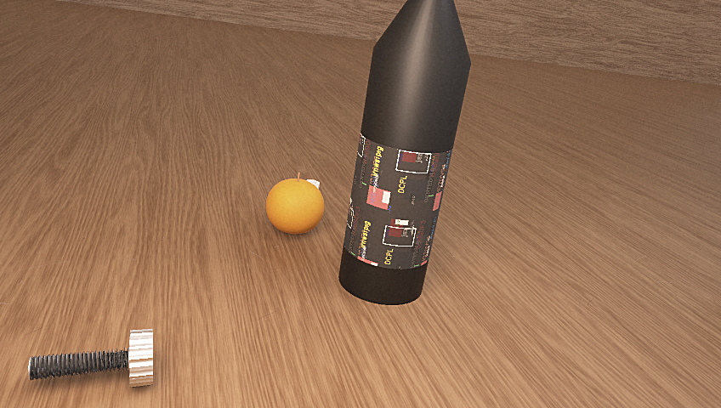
Q: What's the length of the vector from the bolt located at (97, 361) to pixel (477, 20)? Answer in cm. Roughly is fine. Tell me briefly.
A: approx 362 centimetres
Q: What's the length of the vector from pixel (694, 205) to pixel (273, 212)? Answer in cm. Roughly is fine. Tell me briefly.
A: approx 83 centimetres
Q: What's the length of the vector from pixel (354, 213) to pixel (436, 256)? Answer in cm. Roughly is fine. Tell me briefly.
A: approx 17 centimetres
Q: What's the length of the vector from pixel (34, 73) to pixel (428, 161)? Answer in cm. Roughly is fine. Tell me briefly.
A: approx 111 centimetres
Q: ok so the bolt located at (97, 361) and pixel (436, 256), which one is further away from the camera in this shot
Tell me briefly.
A: The farther one is pixel (436, 256).
Q: What is the distance between the camera and pixel (34, 73)? Answer in cm. Roughly is fine. Tell me briefly.
A: It's 122 centimetres away.
Q: Ranking pixel (694, 205) and pixel (273, 212) by distance from the camera, which comes out farther? Tell me briefly.
A: It would be pixel (694, 205).
